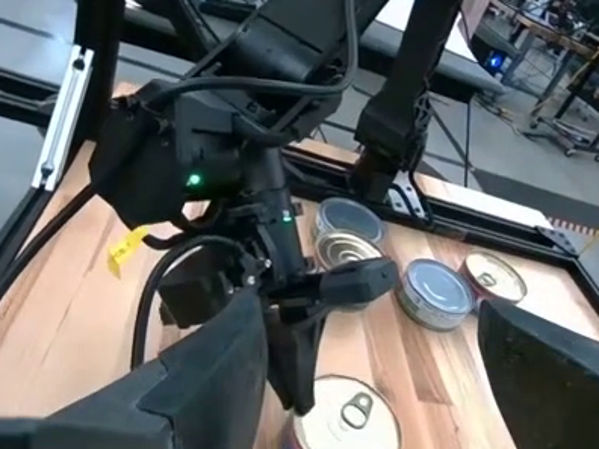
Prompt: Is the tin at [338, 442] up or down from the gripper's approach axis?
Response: down

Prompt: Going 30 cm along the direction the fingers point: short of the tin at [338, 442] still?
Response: nope

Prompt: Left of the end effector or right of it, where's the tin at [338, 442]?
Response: left

